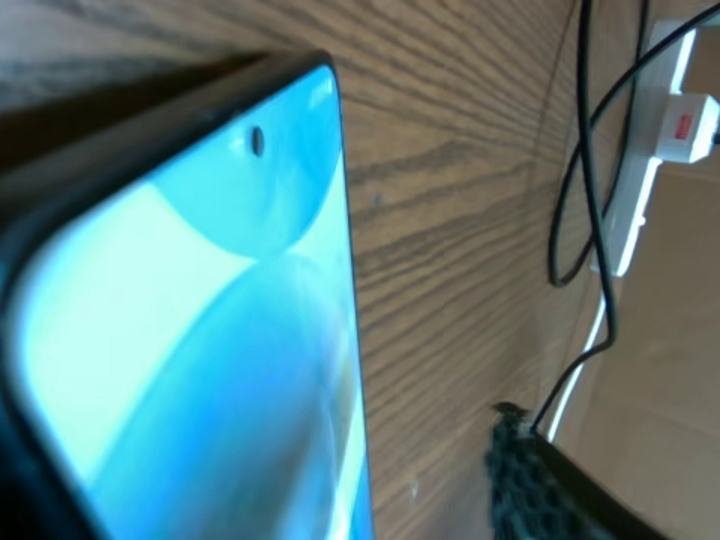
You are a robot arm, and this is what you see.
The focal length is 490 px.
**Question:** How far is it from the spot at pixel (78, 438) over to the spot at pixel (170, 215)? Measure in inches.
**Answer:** 1.0

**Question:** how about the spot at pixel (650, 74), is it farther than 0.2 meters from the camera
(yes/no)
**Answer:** yes

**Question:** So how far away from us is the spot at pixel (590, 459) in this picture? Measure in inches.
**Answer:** 34.0

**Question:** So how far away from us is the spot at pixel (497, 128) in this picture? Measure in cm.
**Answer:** 17.2

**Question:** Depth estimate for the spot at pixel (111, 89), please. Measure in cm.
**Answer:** 6.1

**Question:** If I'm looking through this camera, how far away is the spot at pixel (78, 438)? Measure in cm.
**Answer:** 5.0

